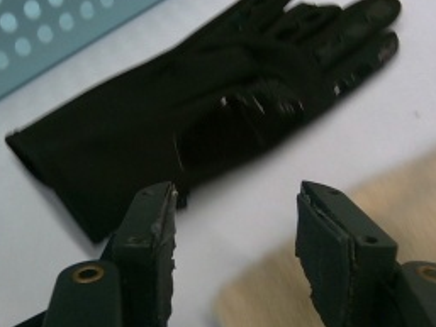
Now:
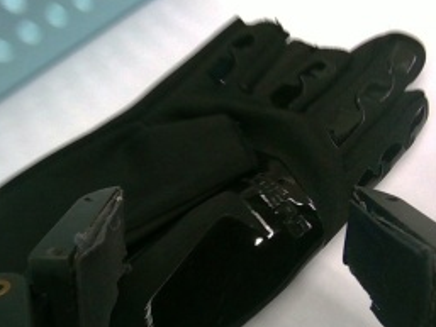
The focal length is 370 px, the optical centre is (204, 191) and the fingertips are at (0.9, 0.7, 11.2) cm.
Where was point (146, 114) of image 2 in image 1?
[186, 50]
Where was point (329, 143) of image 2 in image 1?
[315, 63]
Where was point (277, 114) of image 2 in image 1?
[279, 45]
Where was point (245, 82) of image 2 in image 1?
[257, 27]
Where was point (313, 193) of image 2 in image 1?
[299, 93]
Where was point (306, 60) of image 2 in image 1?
[305, 11]
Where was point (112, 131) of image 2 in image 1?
[162, 61]
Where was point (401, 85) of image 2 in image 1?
[376, 27]
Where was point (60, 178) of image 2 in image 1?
[125, 87]
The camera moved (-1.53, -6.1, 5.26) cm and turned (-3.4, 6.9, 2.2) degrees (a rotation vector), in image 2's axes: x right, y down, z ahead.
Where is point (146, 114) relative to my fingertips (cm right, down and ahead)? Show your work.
Same point in image 1: (186, 50)
Lens distortion: small
With the camera's turn undone = (186, 50) rotated by (3.4, -6.9, -2.2) degrees = (134, 24)
Disparity in y = 24 - 114 = -90 px
Pixels from centre = 24 - 191 = -167 px
Depth = (focal length * move down - pixels from centre * move ahead) / disparity = (370 * (-6.1) - (-167) * 5.26) / (-90) = (-2257 - (-878.42)) / (-90) = -1378.58 / (-90) = 15.3 cm
Right of the camera = (x - centre x) * depth / focal length = (146 - 204) * 15.3 / 370 = -2.4 cm
Down from the camera = (y - centre y) * depth / focal length = (114 - 191) * 15.3 / 370 = -3.2 cm
From the fingertips = (right, down, depth) - fingertips = (-2.4, -3.2, 15.3) - (0.9, 0.7, 11.2) = (-3.3, -3.9, 4.1) cm
Between the fingers? no
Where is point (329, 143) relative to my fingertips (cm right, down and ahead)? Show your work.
Same point in image 1: (315, 63)
Lens distortion: small
With the camera's turn undone = (315, 63) rotated by (3.4, -6.9, -2.2) degrees = (265, 38)
Disparity in y = 38 - 143 = -105 px
Pixels from centre = 38 - 191 = -153 px
Depth = (focal length * move down - pixels from centre * move ahead) / disparity = (370 * (-6.1) - (-153) * 5.26) / (-105) = (-2257 - (-804.78)) / (-105) = -1452.22 / (-105) = 13.8 cm
Right of the camera = (x - centre x) * depth / focal length = (329 - 204) * 13.8 / 370 = 4.7 cm
Down from the camera = (y - centre y) * depth / focal length = (143 - 191) * 13.8 / 370 = -1.8 cm
From the fingertips = (right, down, depth) - fingertips = (4.7, -1.8, 13.8) - (0.9, 0.7, 11.2) = (3.8, -2.5, 2.6) cm
Between the fingers? no
